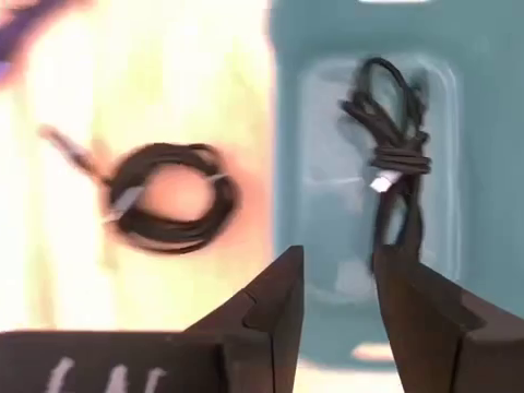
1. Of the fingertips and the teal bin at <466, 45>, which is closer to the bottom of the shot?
the fingertips
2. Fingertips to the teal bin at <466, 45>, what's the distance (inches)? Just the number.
7.3
